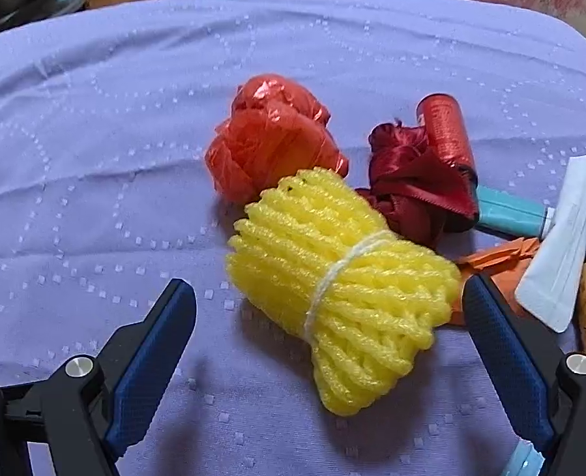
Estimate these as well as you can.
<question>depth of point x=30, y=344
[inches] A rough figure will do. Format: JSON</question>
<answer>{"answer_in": 5}</answer>
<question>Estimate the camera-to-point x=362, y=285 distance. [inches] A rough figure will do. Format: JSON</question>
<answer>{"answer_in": 4}</answer>
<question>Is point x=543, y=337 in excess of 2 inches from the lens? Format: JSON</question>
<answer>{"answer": true}</answer>
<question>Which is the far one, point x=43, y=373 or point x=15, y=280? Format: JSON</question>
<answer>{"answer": "point x=15, y=280"}</answer>
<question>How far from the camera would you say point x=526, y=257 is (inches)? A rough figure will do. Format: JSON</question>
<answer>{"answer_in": 5}</answer>
